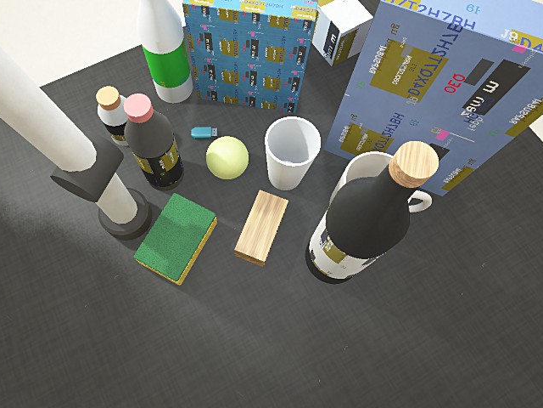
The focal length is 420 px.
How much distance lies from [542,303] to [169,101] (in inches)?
23.98

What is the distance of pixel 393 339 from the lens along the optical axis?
556 millimetres

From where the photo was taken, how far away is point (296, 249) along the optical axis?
0.589 metres

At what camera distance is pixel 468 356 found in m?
0.555

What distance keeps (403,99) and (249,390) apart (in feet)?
1.298

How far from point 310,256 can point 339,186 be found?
99 mm

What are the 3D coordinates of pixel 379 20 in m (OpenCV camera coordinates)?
(0.102, -0.173, 0.402)

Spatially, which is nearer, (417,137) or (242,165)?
(417,137)

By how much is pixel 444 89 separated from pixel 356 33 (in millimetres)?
261

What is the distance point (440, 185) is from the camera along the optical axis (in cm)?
60.9

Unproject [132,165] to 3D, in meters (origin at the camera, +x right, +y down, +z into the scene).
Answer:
(-0.211, -0.059, 0.617)

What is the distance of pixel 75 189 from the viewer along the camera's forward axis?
413 mm

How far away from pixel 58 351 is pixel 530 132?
76.2 cm

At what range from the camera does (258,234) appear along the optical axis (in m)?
0.558

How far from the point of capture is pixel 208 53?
562 mm

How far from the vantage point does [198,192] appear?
0.609m

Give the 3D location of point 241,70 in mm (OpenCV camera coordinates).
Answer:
(-43, -189, 586)

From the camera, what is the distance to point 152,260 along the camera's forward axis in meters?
0.534

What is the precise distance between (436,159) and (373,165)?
0.888 feet

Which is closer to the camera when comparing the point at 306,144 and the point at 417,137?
the point at 417,137
